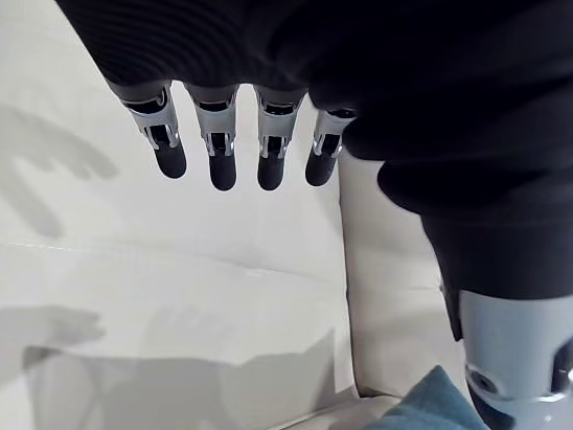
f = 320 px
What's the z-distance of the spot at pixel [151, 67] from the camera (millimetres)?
83
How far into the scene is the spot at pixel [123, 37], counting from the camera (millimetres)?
73
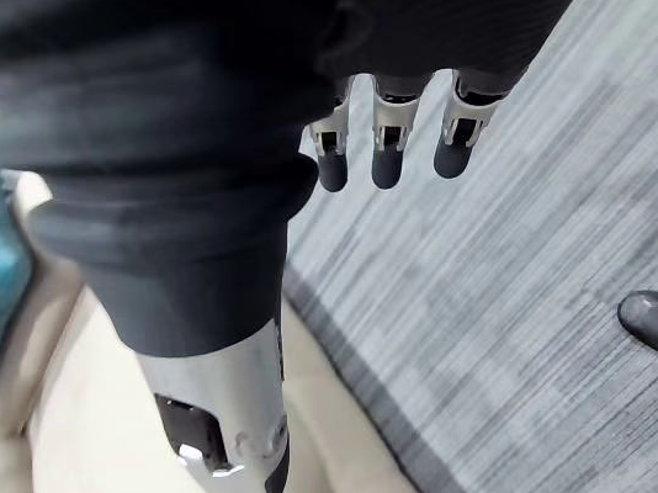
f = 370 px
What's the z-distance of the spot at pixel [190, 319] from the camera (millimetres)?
61
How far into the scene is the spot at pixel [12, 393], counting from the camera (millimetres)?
801
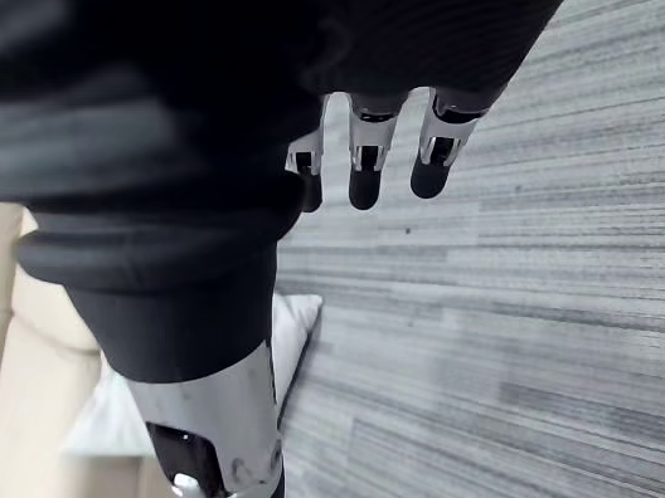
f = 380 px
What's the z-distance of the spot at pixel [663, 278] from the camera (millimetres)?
474
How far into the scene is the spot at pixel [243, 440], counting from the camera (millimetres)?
69
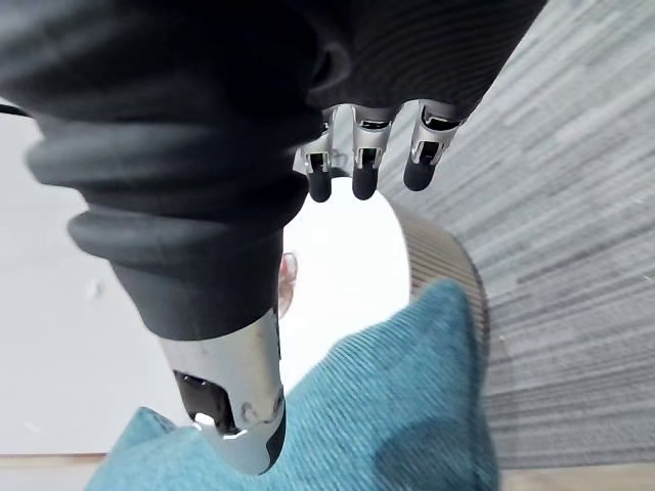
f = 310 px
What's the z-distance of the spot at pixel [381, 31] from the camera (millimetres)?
57
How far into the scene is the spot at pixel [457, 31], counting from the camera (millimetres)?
61
